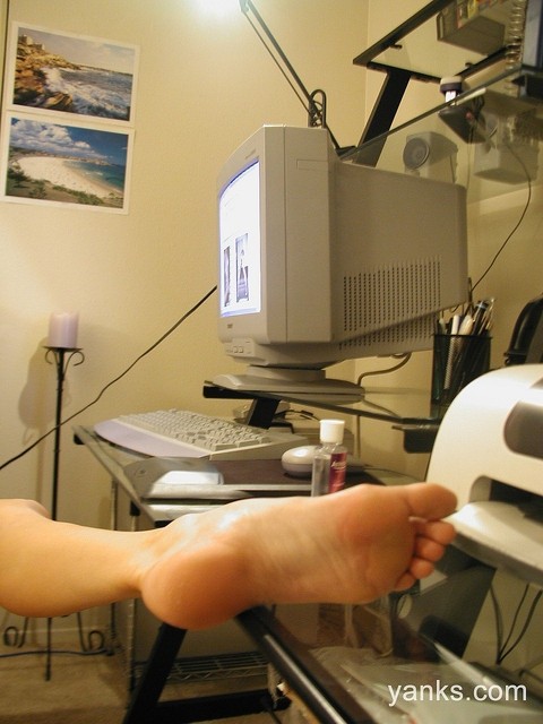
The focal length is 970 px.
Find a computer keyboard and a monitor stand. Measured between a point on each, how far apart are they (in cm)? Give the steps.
Computer keyboard: at (194, 437), depth ≈ 149.5 cm
Monitor stand: at (289, 382), depth ≈ 163.8 cm
Difference across the image ≈ 16.9 cm
Depth difference = 163.8 - 149.5 = 14.3 cm
Straight-line distance = √(difference across the image² + depth difference²) = √(16.9² + 14.3²) = 22.1 cm
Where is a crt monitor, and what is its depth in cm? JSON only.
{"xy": [329, 259], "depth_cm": 154.8}
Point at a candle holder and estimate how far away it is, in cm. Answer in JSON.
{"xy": [61, 369], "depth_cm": 202.9}
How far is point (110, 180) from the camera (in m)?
2.134
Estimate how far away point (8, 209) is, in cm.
206.7
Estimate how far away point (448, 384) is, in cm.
146.7
